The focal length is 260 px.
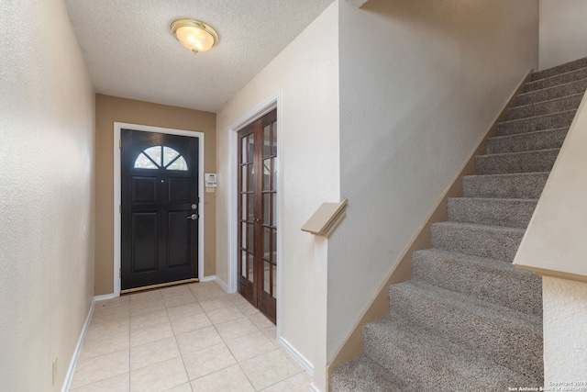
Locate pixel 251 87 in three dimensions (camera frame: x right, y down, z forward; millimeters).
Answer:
(-439, -1140, 2705)

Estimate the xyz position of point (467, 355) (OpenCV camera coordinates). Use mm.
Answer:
(885, 813, 1309)

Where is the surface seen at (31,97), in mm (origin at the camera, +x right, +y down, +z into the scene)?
(-1112, -417, 1091)

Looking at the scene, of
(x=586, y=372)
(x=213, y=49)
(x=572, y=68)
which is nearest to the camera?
(x=586, y=372)

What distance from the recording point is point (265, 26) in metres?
1.86

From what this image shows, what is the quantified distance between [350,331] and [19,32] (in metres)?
2.15

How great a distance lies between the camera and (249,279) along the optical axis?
295 centimetres

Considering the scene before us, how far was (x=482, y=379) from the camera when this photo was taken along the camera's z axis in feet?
3.80

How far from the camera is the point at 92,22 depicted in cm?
179

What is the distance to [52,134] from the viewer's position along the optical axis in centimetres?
138

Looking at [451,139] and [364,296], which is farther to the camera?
[451,139]

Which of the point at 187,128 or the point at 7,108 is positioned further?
the point at 187,128

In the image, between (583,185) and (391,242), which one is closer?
(583,185)

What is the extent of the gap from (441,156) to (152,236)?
11.1 ft

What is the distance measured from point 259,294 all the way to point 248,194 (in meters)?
1.11

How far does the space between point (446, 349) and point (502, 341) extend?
26 cm

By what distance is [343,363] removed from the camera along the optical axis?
1582 millimetres

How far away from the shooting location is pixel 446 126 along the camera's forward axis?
2.13 metres

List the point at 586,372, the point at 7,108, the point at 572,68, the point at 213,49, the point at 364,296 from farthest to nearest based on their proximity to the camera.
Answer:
the point at 572,68 → the point at 213,49 → the point at 364,296 → the point at 7,108 → the point at 586,372

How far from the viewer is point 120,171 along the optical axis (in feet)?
10.3

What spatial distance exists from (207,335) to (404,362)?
165 centimetres

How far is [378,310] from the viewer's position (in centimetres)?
172

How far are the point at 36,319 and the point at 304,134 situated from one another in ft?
5.72
